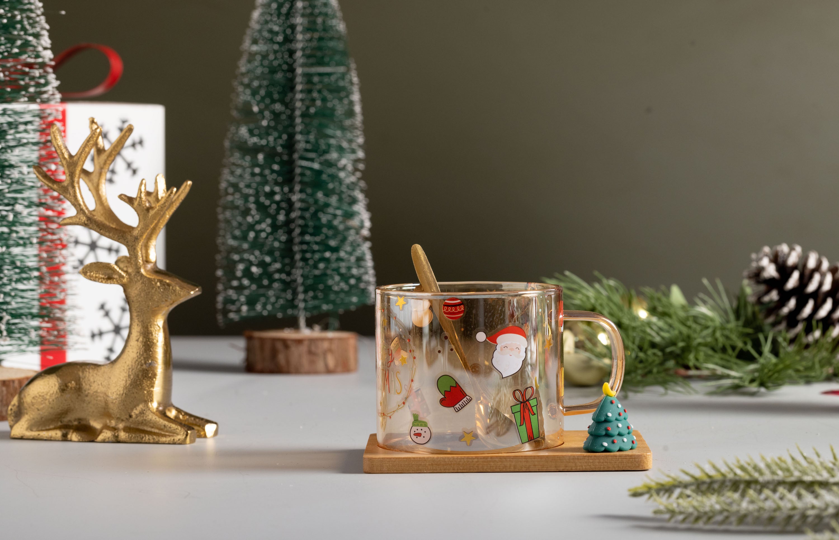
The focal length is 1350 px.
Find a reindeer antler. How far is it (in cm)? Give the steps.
Position in the image: (96, 184)
Edges: (51, 135), (158, 232)
Size in pixels = √((158 - 51)² + (232 - 135)²) = 144 px
Physical size ≈ 8.0 cm
Distance = focal length × physical size / size in pixels = 1350 × 8.0 / 144 = 75.0 cm
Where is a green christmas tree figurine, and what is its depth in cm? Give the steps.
Position in the image: (609, 427)
Edges: (608, 383), (609, 451)
Size in pixels = √((609 - 608)² + (451 - 383)²) = 68 px
Physical size ≈ 3.3 cm
Distance = focal length × physical size / size in pixels = 1350 × 3.3 / 68 = 65.5 cm
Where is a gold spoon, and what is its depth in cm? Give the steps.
Position in the image: (436, 304)
Edges: (413, 245), (466, 371)
Size in pixels = √((466 - 413)² + (371 - 245)²) = 137 px
Physical size ≈ 6.8 cm
Distance = focal length × physical size / size in pixels = 1350 × 6.8 / 137 = 67.0 cm
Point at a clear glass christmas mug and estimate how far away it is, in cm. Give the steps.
Position in the image: (487, 370)
Edges: (376, 372), (622, 357)
Size in pixels = √((622 - 376)² + (372 - 357)²) = 246 px
Physical size ≈ 11.9 cm
Distance = focal length × physical size / size in pixels = 1350 × 11.9 / 246 = 65.3 cm
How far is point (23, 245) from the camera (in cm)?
81.0
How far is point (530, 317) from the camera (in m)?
0.652
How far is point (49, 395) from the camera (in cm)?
73.6
